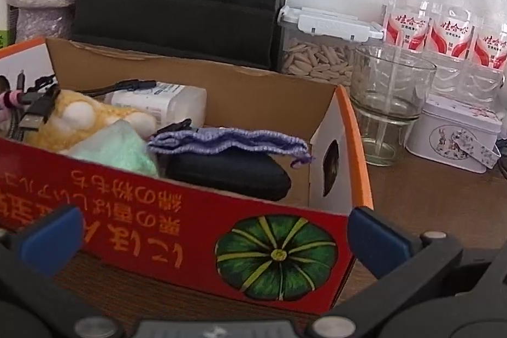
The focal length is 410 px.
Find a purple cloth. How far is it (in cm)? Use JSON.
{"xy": [227, 142], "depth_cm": 22.2}
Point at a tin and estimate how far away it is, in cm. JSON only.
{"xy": [456, 134], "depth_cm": 38.6}
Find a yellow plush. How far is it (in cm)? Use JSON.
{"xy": [84, 123], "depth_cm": 25.7}
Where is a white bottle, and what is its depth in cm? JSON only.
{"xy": [161, 101], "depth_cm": 35.5}
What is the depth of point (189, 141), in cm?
22.5
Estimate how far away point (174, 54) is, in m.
0.47
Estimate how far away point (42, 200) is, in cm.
20.6
